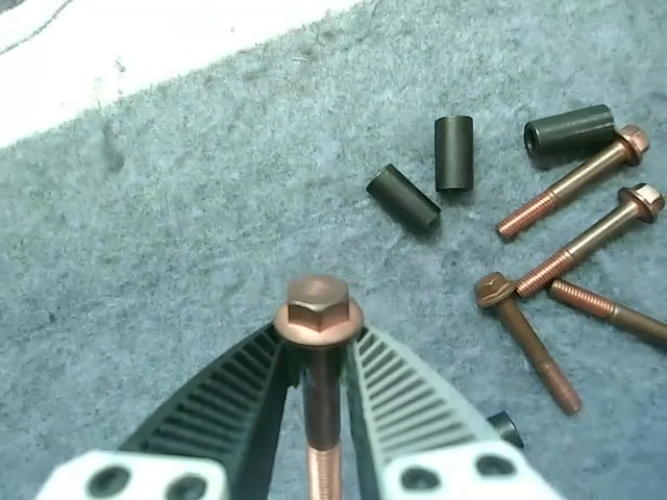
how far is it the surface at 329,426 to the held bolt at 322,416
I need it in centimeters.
approx. 0.4 cm
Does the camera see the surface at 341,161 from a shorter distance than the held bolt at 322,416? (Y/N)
N
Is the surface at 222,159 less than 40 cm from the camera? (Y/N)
Y
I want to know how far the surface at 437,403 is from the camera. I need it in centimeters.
approx. 8.7 cm
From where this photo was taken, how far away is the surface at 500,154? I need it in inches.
approx. 9.0 in
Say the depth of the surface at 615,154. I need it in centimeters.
approx. 21.0 cm
